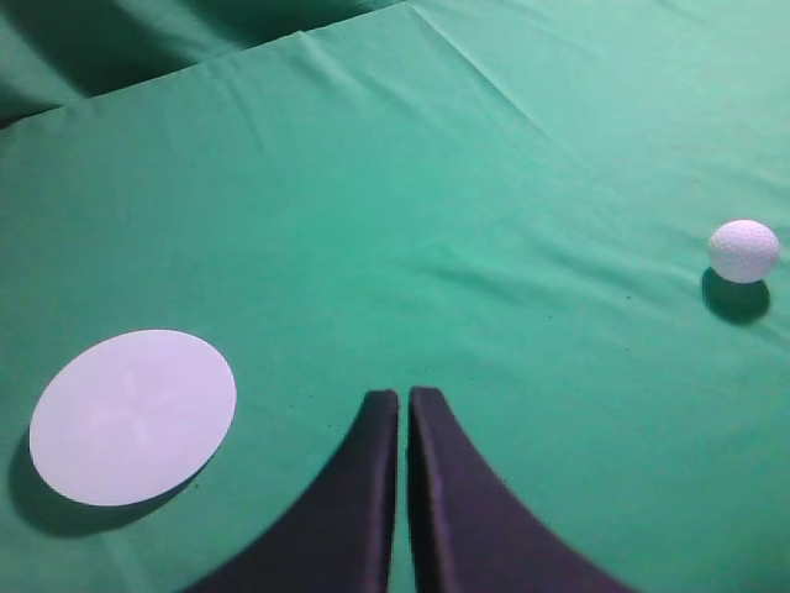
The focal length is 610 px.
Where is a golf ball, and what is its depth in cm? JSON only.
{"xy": [744, 247], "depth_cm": 37.4}
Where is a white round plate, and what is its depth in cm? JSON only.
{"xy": [136, 414], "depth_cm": 37.3}
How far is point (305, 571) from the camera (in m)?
0.063
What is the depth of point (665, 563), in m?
0.294
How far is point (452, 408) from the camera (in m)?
0.361
